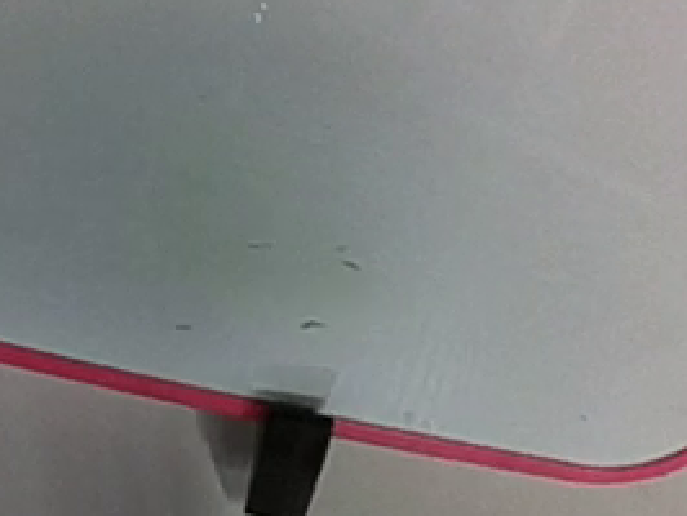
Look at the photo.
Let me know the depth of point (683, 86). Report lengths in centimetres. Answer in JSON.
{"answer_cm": 12.2}
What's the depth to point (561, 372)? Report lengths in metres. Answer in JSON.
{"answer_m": 0.171}
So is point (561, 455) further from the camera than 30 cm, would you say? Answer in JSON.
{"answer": false}
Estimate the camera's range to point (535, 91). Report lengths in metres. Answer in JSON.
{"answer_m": 0.124}
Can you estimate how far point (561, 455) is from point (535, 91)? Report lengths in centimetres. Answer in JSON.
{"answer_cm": 9.9}
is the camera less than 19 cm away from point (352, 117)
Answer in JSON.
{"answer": true}
